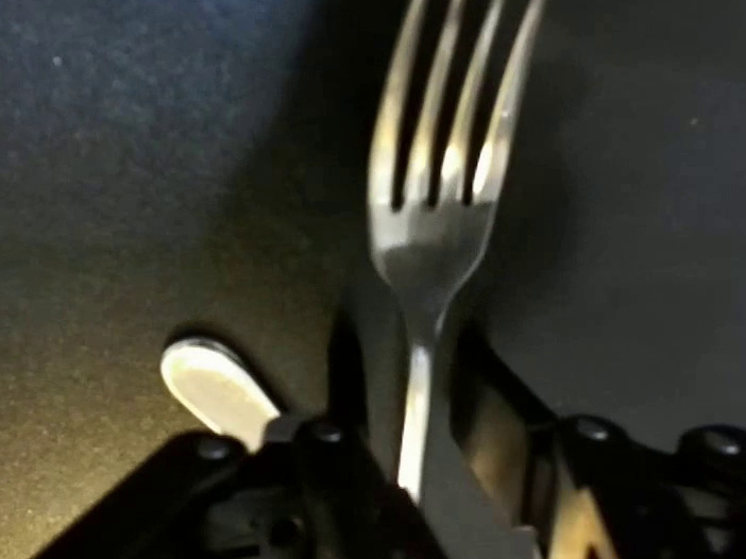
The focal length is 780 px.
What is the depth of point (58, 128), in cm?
14.0
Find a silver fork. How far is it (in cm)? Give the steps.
Position in the image: (429, 234)
Edges: (367, 212), (486, 240)
Apparent size = √((486 - 367)² + (240 - 212)²) = 122 px
Physical size ≈ 2.3 cm
Distance from the camera = focal length × physical size / apparent size = 780 × 2.3 / 122 = 14.7 cm
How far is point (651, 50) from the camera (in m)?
0.133
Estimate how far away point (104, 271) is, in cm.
15.6
